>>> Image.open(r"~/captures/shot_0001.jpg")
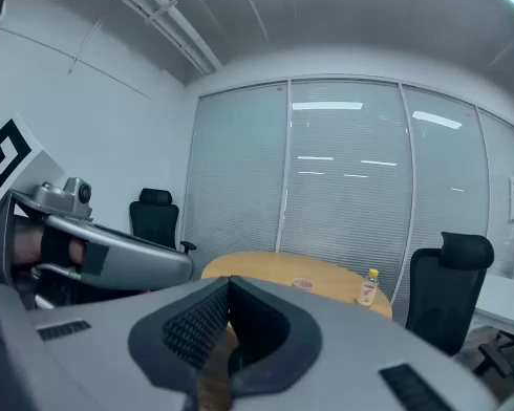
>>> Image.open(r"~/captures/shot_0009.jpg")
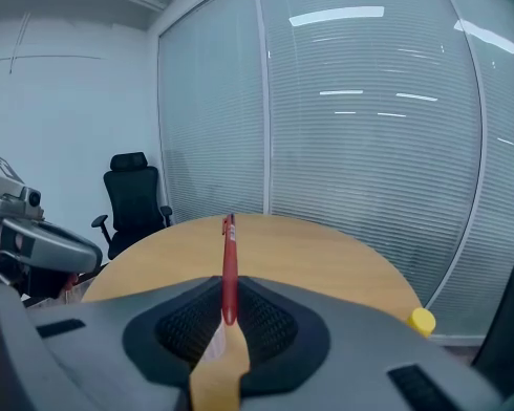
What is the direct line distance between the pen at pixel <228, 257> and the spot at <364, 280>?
1.6 ft
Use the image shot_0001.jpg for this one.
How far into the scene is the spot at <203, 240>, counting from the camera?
5.2 ft
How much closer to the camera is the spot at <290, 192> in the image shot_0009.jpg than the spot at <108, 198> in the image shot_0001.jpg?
0.5 ft
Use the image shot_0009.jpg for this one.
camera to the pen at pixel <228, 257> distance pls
0.4 ft
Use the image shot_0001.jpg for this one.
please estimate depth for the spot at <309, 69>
4.2 ft
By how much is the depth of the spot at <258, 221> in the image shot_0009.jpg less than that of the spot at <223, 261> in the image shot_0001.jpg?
0.4 ft
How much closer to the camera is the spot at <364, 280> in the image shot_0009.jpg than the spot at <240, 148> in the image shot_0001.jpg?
3.4 ft
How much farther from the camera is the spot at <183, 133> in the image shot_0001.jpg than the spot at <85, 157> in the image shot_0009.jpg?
2.6 ft
